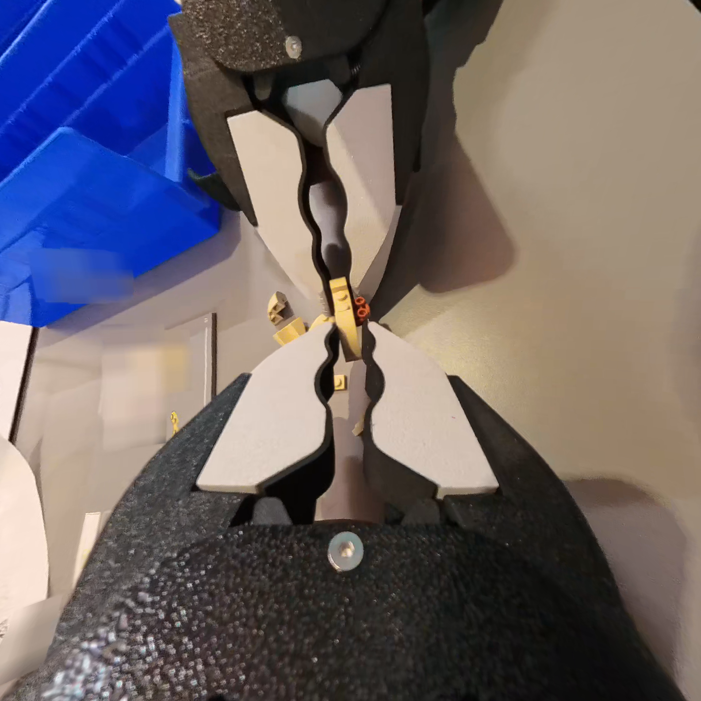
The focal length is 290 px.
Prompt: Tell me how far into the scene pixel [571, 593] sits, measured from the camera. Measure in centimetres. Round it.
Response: I'd say 5cm.

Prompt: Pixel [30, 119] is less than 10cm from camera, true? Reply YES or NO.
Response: NO

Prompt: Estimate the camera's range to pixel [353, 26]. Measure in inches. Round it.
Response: 4in.

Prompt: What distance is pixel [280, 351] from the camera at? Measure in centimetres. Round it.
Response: Its depth is about 10cm.

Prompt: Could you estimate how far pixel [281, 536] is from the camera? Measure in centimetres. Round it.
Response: I'd estimate 5cm.

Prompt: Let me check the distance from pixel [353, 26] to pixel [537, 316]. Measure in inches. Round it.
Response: It's about 5in.

